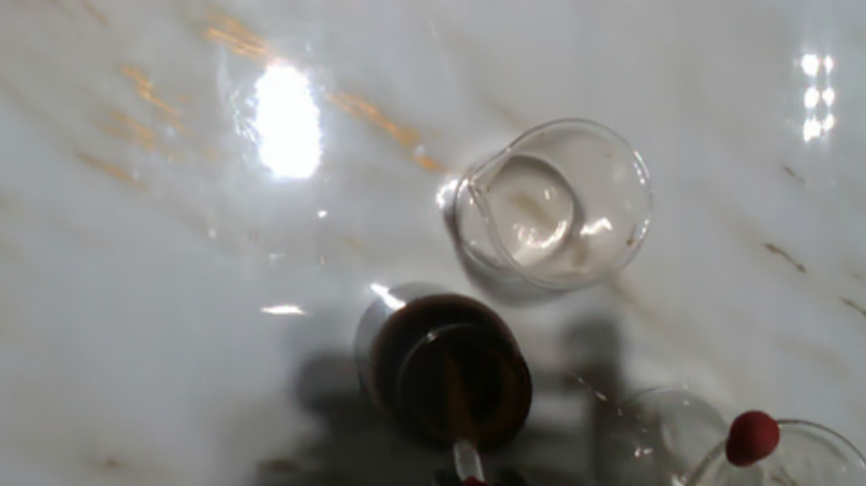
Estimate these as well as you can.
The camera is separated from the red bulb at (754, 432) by 24.2 cm.
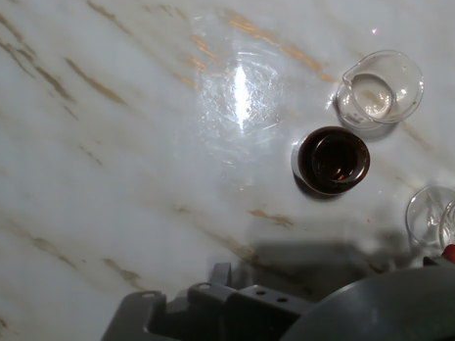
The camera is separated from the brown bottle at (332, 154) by 33.4 cm.
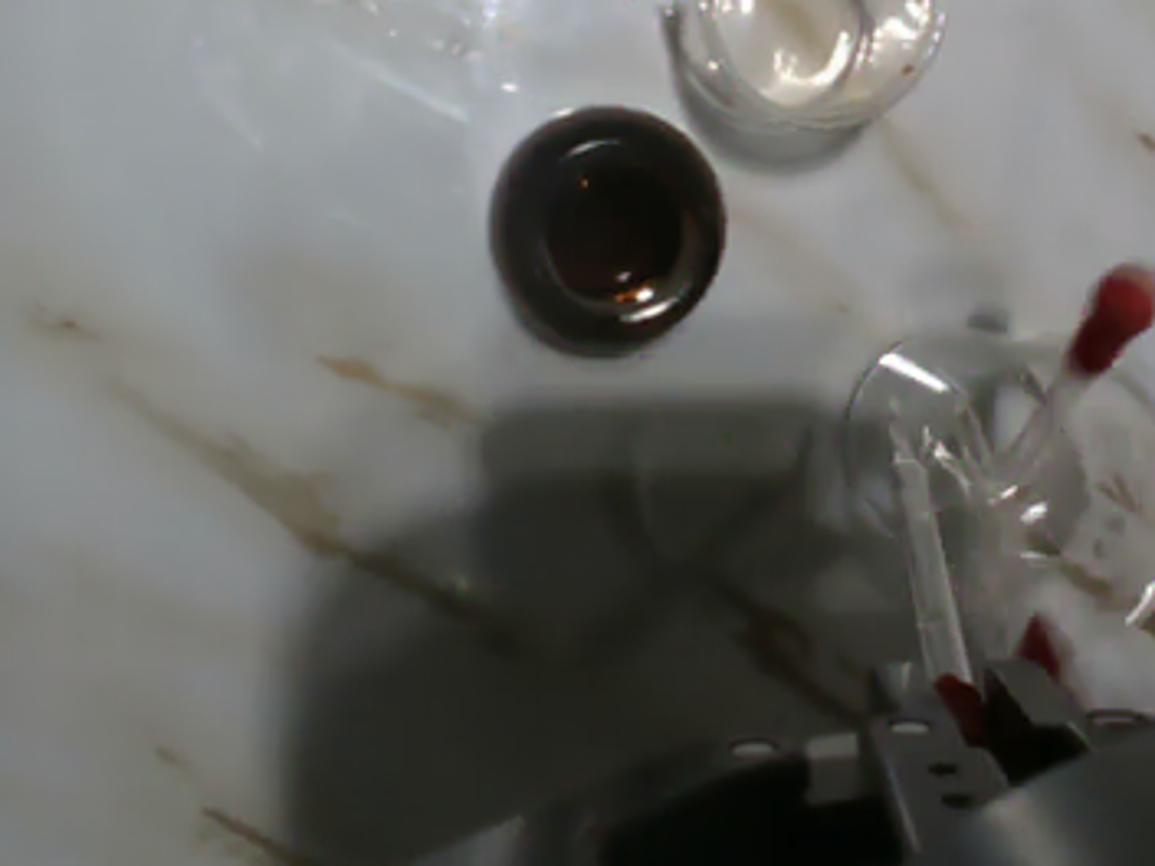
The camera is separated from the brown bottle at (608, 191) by 32.4 cm.
